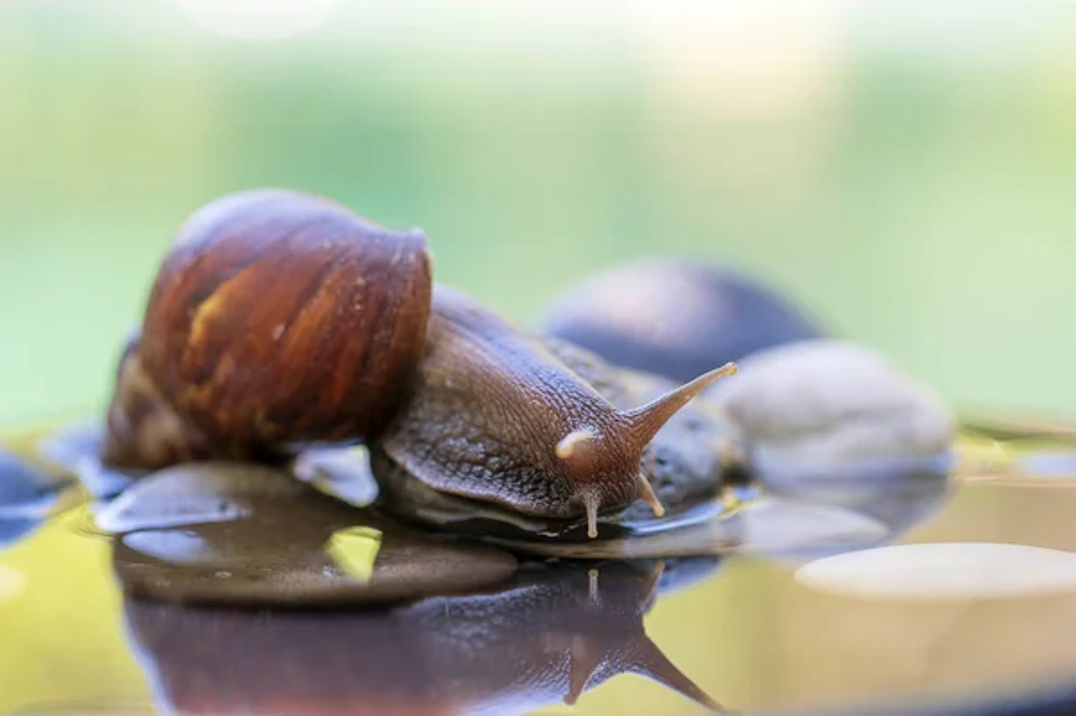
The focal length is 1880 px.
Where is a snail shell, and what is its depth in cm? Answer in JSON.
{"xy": [286, 320], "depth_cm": 27.4}
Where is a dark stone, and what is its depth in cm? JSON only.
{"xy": [676, 318], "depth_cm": 35.7}
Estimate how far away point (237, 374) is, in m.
0.278
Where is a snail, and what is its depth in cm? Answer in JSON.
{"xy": [370, 368], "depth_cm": 27.6}
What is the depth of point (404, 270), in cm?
27.7
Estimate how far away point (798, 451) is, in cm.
31.1
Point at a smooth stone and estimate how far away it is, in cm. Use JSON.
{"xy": [280, 546], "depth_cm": 25.4}
